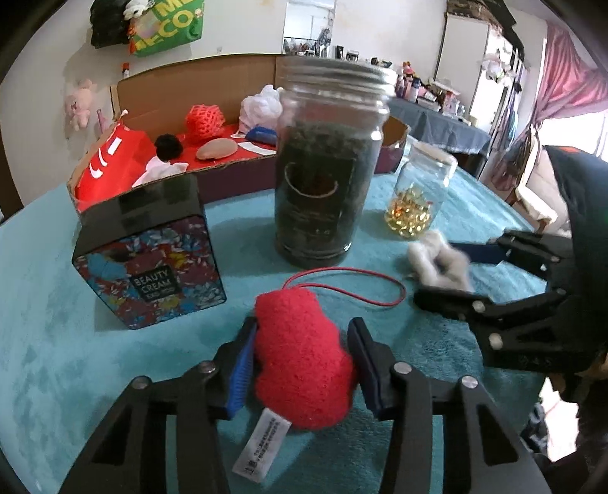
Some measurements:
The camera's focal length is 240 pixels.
depth reading for the box at x=211, y=74: 0.297 m
depth at the red plush at x=300, y=358: 0.087 m
pixel x=146, y=339 depth (from camera): 0.107 m
far object pixel x=453, y=163 vs pixel x=162, y=110: pixel x=162, y=110
